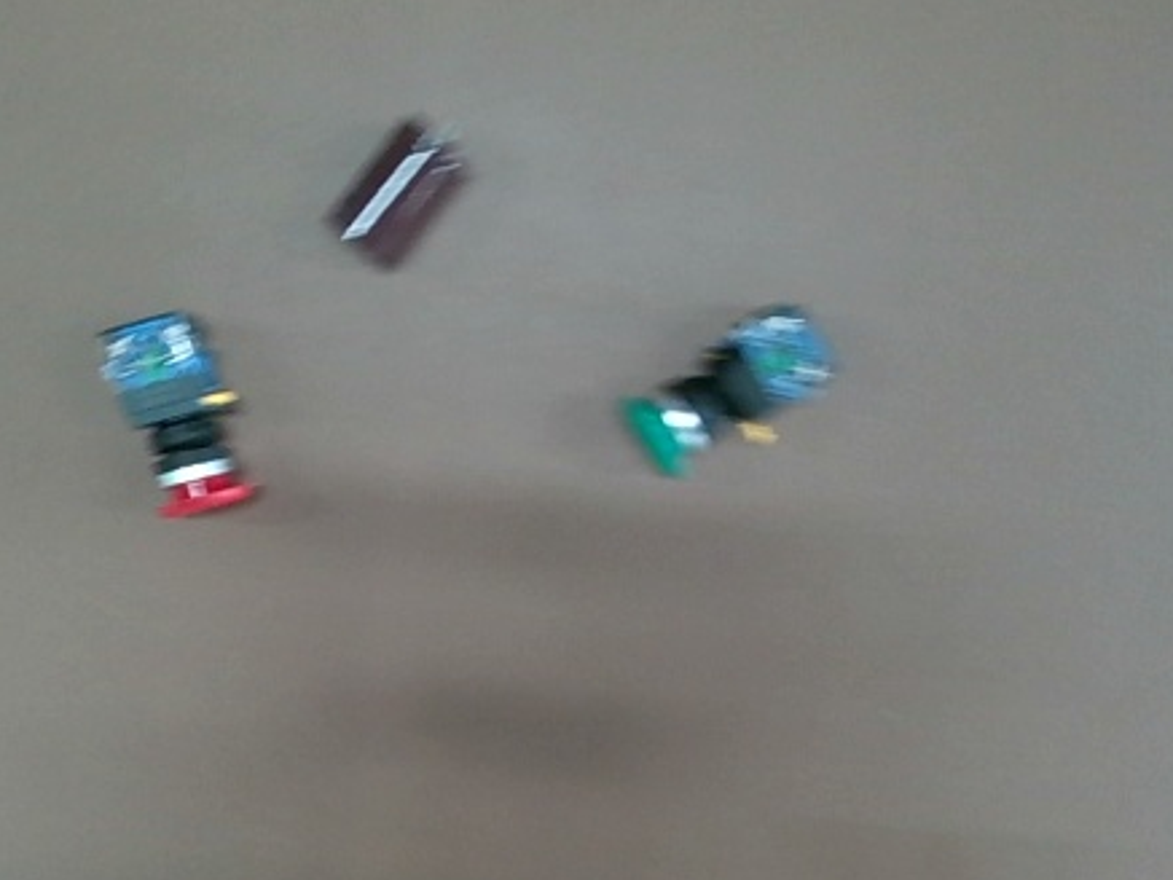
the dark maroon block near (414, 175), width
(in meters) 0.032 m
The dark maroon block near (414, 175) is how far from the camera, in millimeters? 397 mm
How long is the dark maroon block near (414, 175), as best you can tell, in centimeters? 5.4 cm
